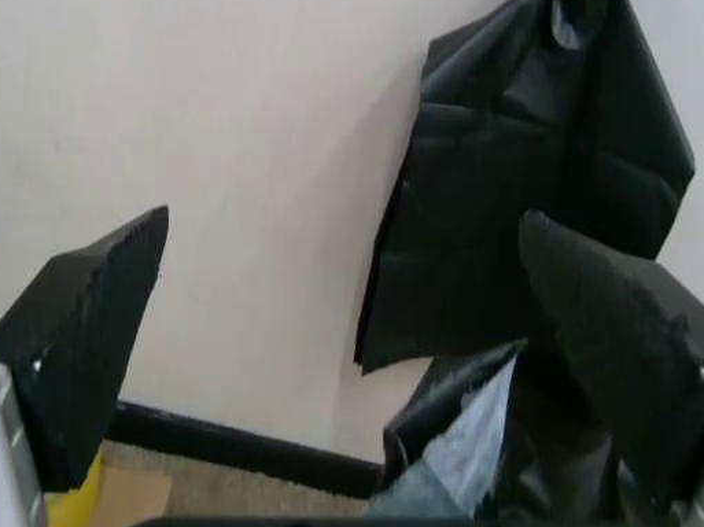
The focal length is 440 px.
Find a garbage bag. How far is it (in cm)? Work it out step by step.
Pixel: (548, 114)
Edges: (420, 105), (689, 180)
Size in pixels = √((689 - 420)² + (180 - 105)²) = 279 px
True size ≈ 27.3 cm
Depth = focal length · true size / size in pixels = 440 · 27.3 / 279 = 43.1 cm
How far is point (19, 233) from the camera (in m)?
0.530
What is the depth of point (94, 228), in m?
0.527
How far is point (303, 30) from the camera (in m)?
0.457
